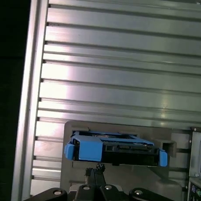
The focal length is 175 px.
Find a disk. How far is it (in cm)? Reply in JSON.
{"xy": [118, 149], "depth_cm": 20.3}
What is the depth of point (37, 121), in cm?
35.7
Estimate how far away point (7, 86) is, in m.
1.168
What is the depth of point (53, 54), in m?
0.362
